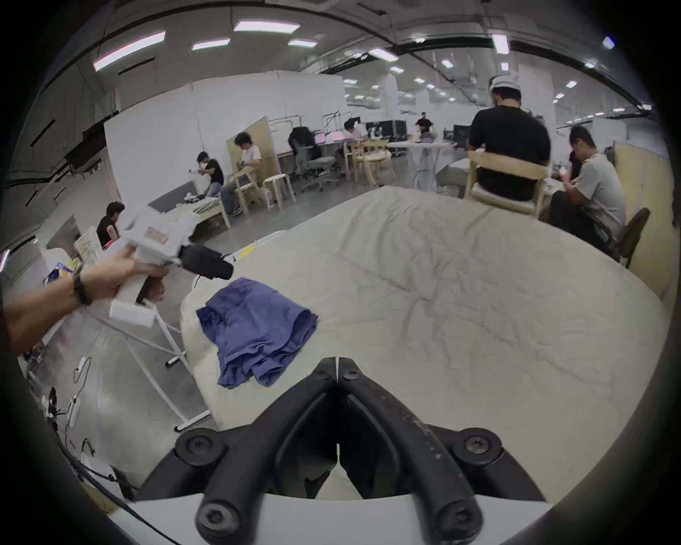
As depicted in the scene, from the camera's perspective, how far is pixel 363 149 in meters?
2.782

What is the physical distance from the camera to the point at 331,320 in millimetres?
392

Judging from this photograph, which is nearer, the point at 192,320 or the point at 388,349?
the point at 388,349

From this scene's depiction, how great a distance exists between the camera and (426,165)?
1.560 meters

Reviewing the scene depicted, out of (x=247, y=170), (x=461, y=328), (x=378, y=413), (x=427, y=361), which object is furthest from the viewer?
(x=247, y=170)

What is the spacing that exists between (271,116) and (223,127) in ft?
3.856

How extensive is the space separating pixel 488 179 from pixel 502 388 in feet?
4.077

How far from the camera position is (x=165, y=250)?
0.754 ft

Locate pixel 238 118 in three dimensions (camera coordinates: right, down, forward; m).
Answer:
(-2.234, -3.369, 3.146)

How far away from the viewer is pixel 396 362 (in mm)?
301

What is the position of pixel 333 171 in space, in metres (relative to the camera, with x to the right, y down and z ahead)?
(-0.154, -2.285, 4.146)

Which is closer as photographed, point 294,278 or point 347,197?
point 294,278

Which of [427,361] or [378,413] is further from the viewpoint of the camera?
[427,361]

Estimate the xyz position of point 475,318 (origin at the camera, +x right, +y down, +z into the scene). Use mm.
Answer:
(263, 88, 329)

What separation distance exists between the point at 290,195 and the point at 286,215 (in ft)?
2.582

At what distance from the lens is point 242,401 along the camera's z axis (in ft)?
0.884

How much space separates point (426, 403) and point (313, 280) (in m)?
0.368

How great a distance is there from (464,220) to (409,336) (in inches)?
21.37

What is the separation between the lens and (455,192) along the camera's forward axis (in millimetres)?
1629

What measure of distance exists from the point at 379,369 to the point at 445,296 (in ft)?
0.691

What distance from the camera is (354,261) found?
20.93 inches

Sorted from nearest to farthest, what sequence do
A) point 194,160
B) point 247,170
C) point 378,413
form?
point 378,413 < point 247,170 < point 194,160

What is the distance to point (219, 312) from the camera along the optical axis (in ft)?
1.260
